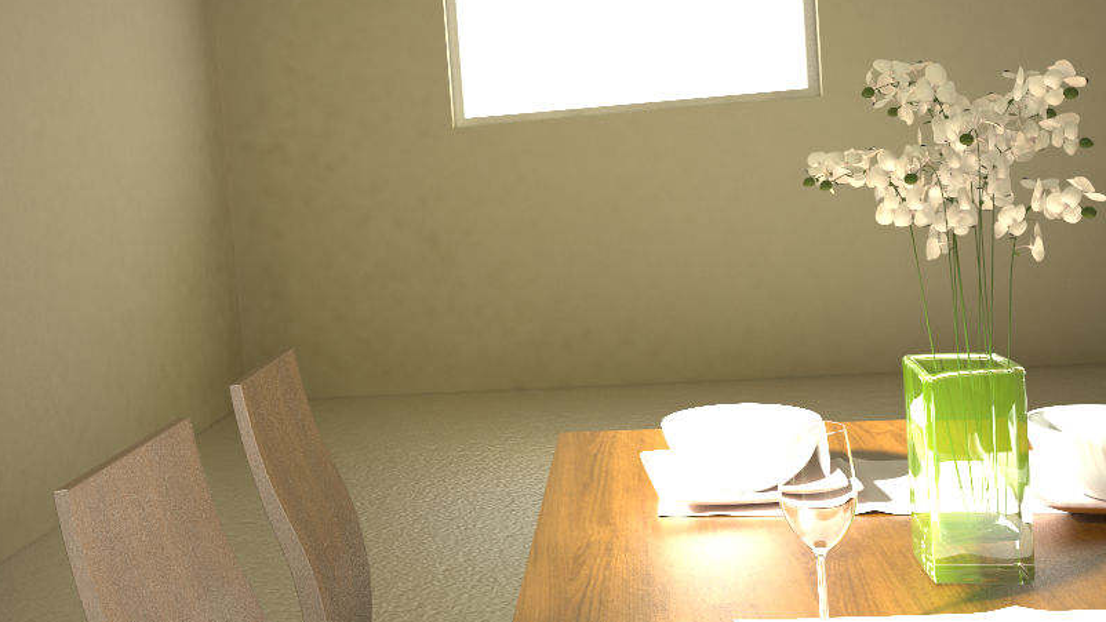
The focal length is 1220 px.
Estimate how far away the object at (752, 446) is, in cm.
184.4
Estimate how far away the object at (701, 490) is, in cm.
184.6
